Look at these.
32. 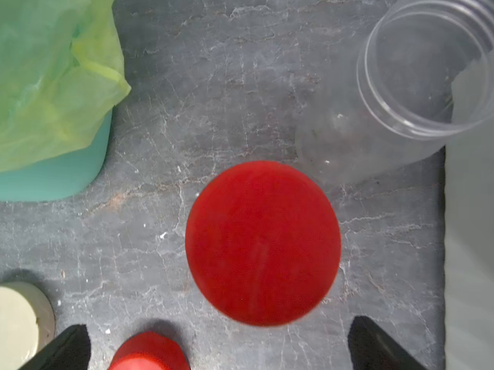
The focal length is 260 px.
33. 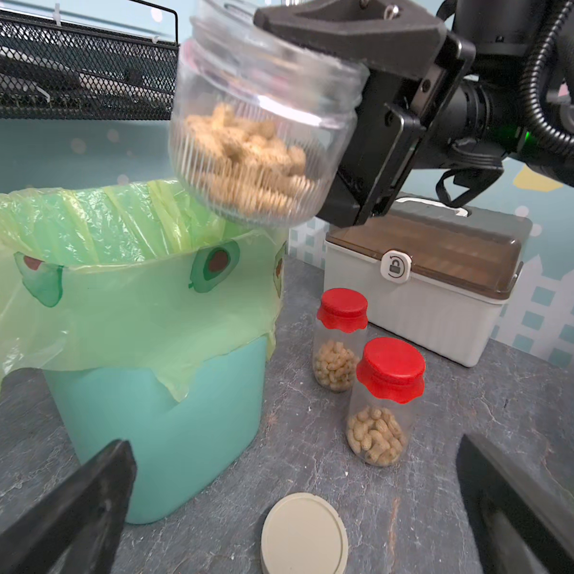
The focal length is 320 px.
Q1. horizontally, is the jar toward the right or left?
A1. right

